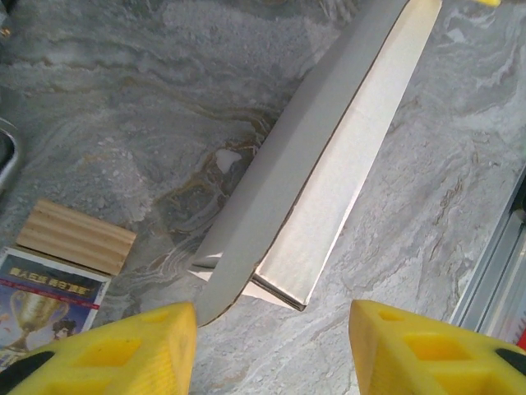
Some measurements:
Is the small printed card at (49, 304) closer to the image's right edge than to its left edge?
no
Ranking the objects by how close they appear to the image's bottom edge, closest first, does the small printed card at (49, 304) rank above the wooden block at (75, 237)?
yes
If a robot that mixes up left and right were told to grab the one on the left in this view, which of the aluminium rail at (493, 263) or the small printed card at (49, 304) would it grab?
the aluminium rail
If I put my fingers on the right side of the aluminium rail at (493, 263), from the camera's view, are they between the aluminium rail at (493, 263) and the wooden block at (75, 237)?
no
